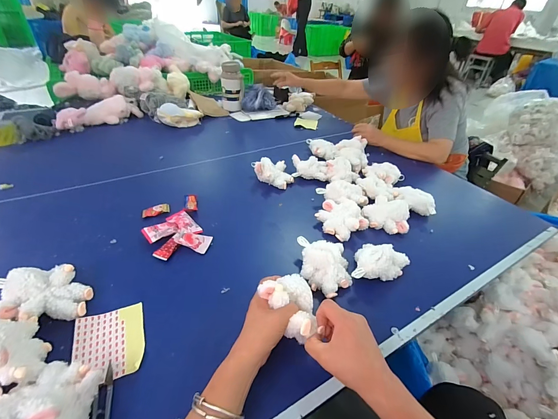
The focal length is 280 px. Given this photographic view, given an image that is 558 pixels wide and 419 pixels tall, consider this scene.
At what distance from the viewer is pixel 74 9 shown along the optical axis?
1.767 metres

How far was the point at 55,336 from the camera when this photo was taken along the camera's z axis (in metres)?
0.448

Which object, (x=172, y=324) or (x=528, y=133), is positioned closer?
(x=172, y=324)

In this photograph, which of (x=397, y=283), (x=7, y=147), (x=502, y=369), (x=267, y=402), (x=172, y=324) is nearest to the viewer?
(x=267, y=402)

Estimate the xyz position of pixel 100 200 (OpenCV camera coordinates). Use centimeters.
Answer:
(-46.8, -2.3, 73.0)

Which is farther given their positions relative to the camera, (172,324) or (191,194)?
(191,194)

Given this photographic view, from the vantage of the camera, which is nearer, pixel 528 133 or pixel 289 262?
pixel 289 262

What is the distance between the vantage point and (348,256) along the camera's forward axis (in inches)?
24.41

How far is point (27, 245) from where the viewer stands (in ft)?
1.920

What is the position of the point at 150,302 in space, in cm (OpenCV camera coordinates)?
(-23.5, 17.0, 50.9)

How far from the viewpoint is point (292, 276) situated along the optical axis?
1.521 feet

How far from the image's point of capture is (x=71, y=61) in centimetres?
127.1

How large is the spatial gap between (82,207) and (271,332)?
60.4cm

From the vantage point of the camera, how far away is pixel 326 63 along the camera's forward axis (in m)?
2.316

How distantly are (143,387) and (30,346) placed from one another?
0.571 feet

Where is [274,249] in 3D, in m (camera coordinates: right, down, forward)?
(-0.011, 0.090, 0.635)

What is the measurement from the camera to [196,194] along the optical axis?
776 millimetres

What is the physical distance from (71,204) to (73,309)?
35.3 cm

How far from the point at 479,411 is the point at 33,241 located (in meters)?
0.909

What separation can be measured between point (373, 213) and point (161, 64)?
4.255ft

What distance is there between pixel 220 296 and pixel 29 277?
1.044ft

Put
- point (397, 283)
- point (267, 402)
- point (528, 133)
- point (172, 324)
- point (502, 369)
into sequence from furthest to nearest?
1. point (528, 133)
2. point (502, 369)
3. point (397, 283)
4. point (172, 324)
5. point (267, 402)

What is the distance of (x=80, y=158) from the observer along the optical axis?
3.079 ft
